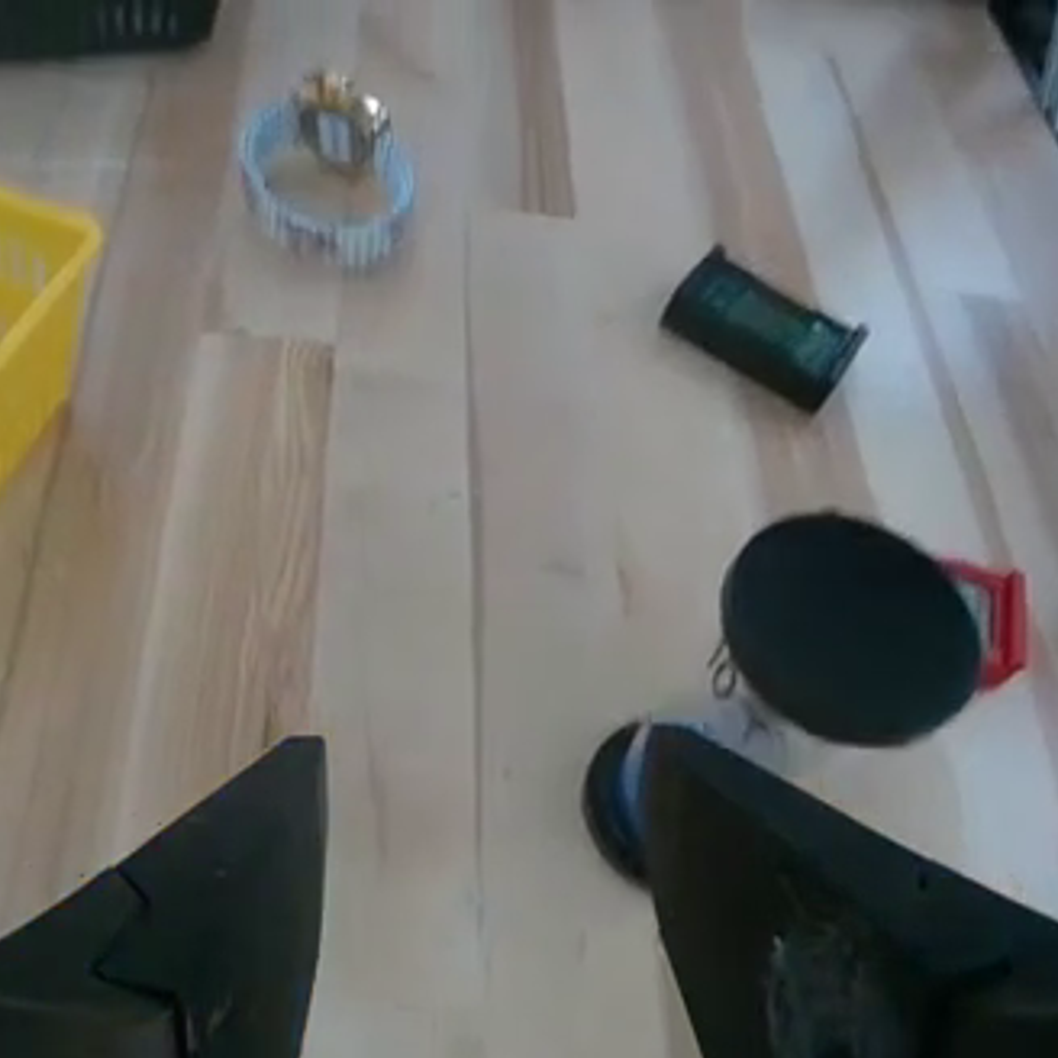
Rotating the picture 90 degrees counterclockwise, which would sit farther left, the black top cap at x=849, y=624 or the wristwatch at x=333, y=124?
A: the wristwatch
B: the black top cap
A
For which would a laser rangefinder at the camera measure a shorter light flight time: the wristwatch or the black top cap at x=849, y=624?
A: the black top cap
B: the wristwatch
A
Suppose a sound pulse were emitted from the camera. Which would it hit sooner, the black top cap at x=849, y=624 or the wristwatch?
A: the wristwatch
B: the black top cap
B
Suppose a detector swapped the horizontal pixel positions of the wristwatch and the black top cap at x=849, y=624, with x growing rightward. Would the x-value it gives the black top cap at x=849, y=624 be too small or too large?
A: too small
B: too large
A
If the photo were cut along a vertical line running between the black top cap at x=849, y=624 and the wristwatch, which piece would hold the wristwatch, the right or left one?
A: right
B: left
B
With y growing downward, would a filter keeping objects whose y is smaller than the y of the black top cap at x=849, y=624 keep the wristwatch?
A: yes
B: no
A
